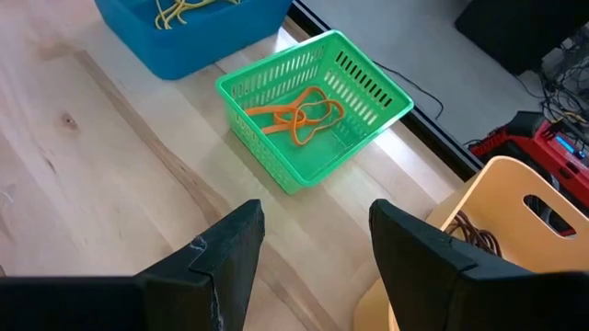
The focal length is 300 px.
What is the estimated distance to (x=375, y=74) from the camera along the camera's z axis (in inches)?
11.55

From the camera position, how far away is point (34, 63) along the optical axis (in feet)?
0.850

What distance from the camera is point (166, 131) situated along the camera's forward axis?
0.263 metres

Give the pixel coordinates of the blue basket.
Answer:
(187, 16)

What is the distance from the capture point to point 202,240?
72mm

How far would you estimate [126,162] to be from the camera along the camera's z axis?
0.241m

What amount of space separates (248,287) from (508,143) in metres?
1.487

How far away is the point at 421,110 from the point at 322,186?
0.154 meters

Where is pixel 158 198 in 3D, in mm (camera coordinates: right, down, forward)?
(-105, 28, 234)

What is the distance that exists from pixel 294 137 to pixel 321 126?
34 millimetres

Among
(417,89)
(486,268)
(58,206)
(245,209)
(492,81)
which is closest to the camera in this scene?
(486,268)

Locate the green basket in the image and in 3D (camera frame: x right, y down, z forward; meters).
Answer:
[294, 114], at (0.002, -0.047, 0.293)

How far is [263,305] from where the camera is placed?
0.716ft

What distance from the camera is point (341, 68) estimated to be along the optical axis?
31.5 cm

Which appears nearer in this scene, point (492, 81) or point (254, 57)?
point (254, 57)

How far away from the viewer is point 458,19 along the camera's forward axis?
215.7 cm

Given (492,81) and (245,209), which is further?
(492,81)

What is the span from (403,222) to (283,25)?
0.347 metres

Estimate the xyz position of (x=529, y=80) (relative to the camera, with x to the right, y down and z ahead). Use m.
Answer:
(1.698, -0.587, 2.118)
